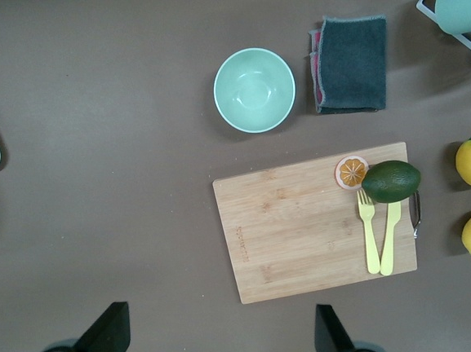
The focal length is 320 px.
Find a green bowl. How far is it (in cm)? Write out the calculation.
Position in the image: (254, 89)
Edge pixels: (254, 48), (254, 132)
Size in the image = 132 - 48 = 84 px
Actual size ~ 12.0 cm
Distance from the camera = focal length * actual size / size in the image = 320 * 12.0 / 84 = 45.7 cm
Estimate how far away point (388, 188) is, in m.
0.482
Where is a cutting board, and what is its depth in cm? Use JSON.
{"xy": [294, 228], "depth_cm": 55.5}
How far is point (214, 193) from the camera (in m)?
0.554
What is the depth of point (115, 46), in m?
0.501
